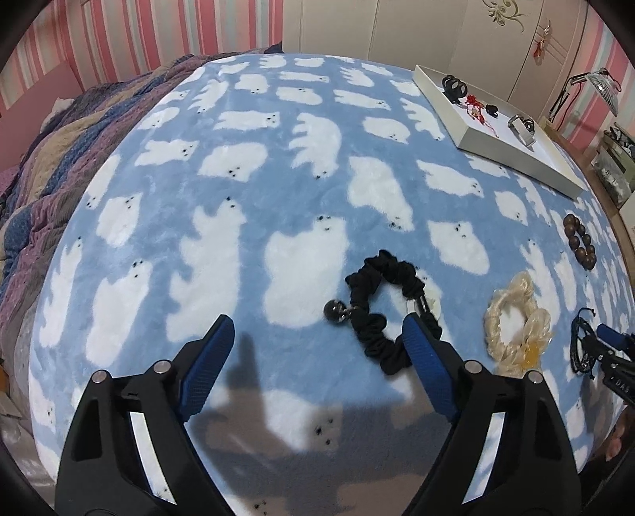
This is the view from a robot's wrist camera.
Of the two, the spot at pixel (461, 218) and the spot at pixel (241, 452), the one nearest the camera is the spot at pixel (241, 452).
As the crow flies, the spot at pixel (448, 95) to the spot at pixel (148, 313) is 51 cm.
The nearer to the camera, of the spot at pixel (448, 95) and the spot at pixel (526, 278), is the spot at pixel (526, 278).
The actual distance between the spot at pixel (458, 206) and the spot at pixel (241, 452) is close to 25 cm.
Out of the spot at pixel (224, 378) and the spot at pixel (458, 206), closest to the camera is the spot at pixel (224, 378).
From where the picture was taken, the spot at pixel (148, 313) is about 13 cm away.
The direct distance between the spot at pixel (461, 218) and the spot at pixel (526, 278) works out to 8 cm.
